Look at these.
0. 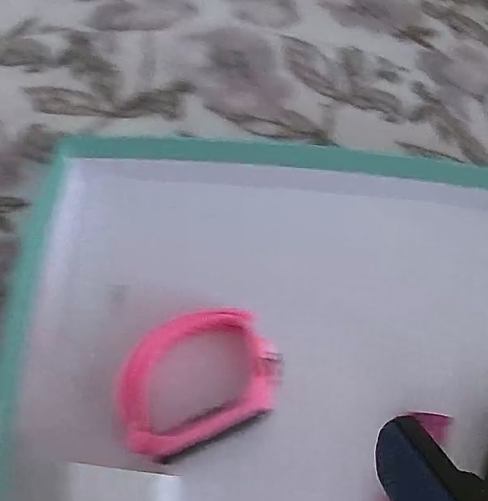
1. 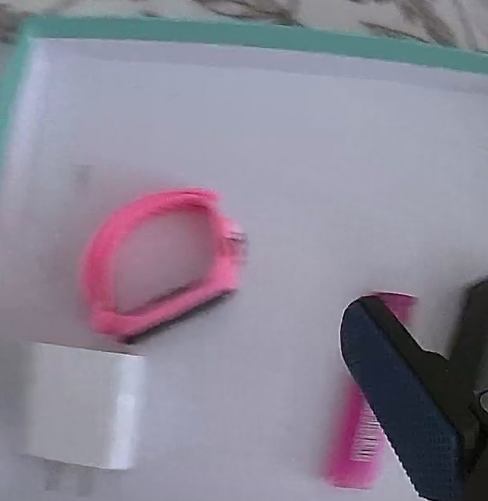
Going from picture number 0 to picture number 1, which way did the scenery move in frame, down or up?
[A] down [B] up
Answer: B
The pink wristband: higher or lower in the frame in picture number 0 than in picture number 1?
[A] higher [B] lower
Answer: B
